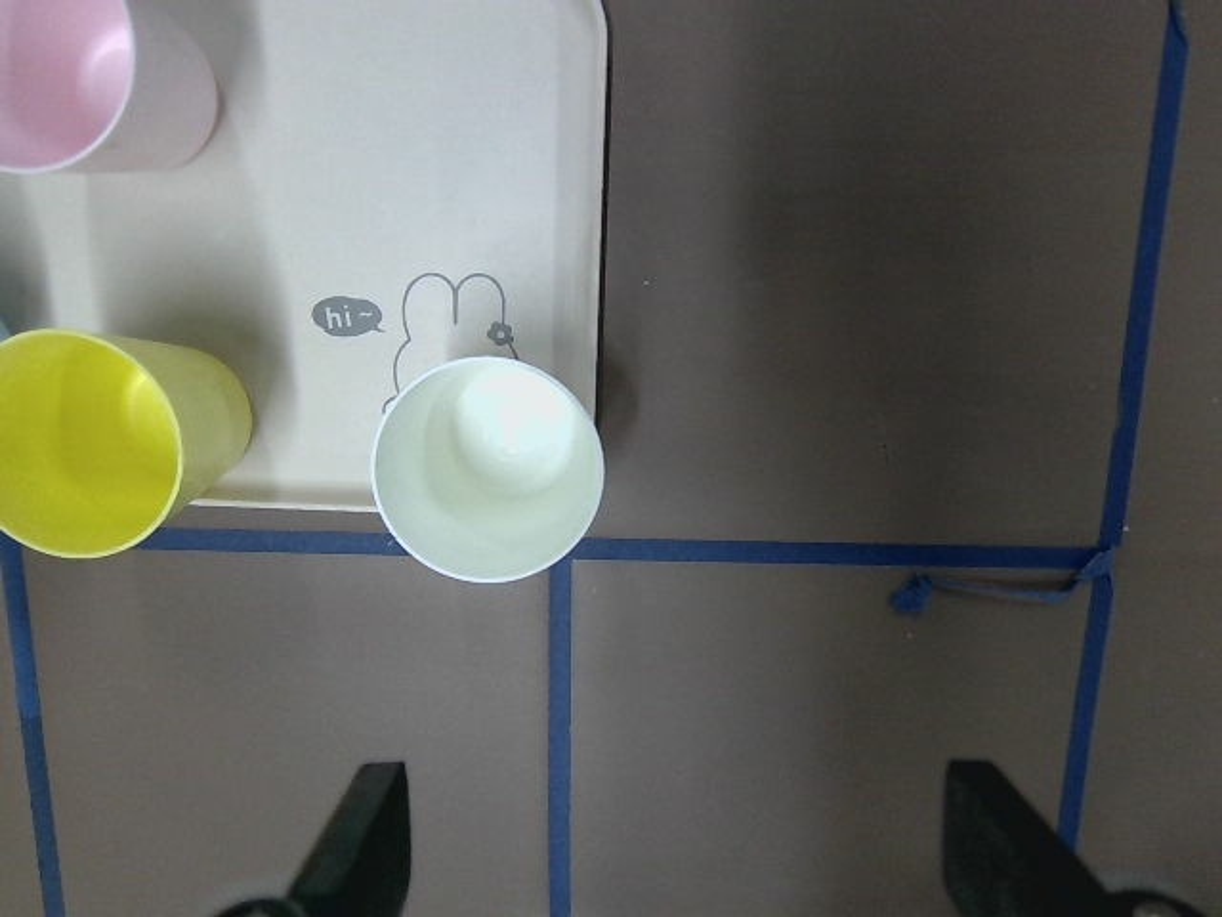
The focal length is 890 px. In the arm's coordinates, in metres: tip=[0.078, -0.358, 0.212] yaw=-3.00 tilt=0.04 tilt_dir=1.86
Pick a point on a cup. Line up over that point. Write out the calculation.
Cup: pixel (121, 428)
Going straight down, the gripper lands at: (645, 516)
Error right in the picture ≈ -0.206 m
Error up in the picture ≈ 0.047 m
Picture right, in the arm's axes = (cos(yaw), sin(yaw)) = (cos(-3.00), sin(-3.00)) = (-0.990, -0.141)
Picture up, in the arm's axes = (-sin(yaw), cos(yaw)) = (0.141, -0.990)
Move = error right × picture right + error up × picture up = -0.206 × (-0.990, -0.141) + 0.047 × (0.141, -0.990) = (0.211, -0.017) m
New position = tip + move = (0.078, -0.358) + (0.211, -0.017) = (0.289, -0.375) m
Length of the move = √(0.211² + (-0.017)²) = 0.212 m
Lined up to begin with (within 0.02 m)? 0.212 ≥ 0.02, so no
